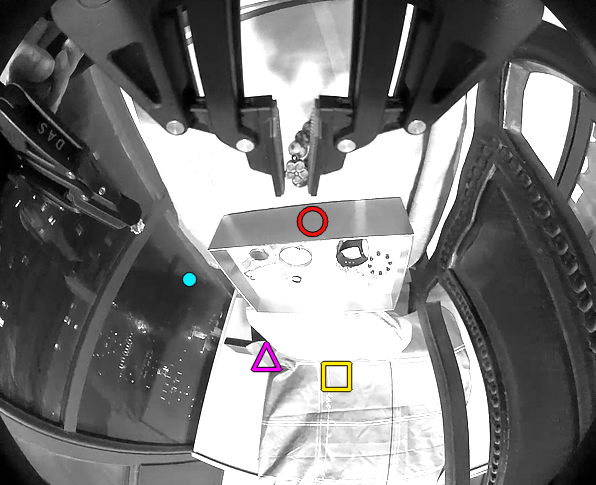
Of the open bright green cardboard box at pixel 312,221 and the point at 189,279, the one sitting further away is the point at 189,279.
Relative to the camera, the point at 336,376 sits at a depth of 35.3 inches.
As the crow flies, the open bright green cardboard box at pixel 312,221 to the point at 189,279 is 38.5 inches.
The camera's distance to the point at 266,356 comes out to 36.0 inches.
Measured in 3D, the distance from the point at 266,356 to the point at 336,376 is 13.0 inches.
